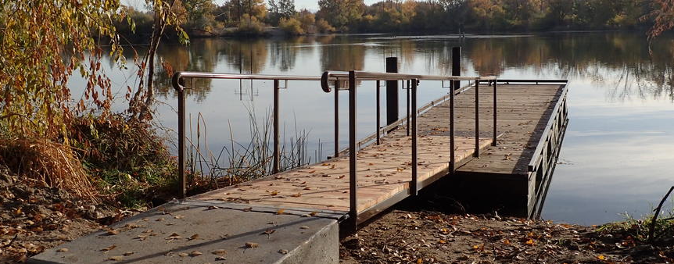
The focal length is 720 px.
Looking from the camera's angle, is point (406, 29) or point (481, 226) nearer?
point (481, 226)

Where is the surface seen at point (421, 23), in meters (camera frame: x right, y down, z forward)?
(7.51, -9.77, 64.44)

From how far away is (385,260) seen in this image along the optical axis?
15.4ft

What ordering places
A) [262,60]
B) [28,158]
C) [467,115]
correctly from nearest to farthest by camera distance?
[28,158] → [467,115] → [262,60]

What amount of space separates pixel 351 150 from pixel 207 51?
34.1m

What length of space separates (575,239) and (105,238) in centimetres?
342

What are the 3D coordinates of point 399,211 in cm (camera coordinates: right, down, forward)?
(57, 73, 668)

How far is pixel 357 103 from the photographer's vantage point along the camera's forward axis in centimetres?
1918

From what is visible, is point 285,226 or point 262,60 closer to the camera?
point 285,226

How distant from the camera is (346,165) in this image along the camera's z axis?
20.1ft

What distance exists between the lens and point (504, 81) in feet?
61.0

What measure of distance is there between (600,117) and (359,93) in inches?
262

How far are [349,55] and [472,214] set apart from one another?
2612 centimetres

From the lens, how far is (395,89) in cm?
1269

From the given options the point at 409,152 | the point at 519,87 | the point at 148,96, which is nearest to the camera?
the point at 409,152

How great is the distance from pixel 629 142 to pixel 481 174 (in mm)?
7978

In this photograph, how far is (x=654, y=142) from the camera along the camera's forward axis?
14.1 m

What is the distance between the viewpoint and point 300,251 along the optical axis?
11.3 feet

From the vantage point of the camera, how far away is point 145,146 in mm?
7754

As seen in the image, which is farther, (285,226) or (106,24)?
(106,24)

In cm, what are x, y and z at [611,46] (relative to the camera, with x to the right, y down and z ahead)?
(1532, -480, 4072)

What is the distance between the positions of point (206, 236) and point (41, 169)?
2.53 metres

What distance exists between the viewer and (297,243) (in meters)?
3.50
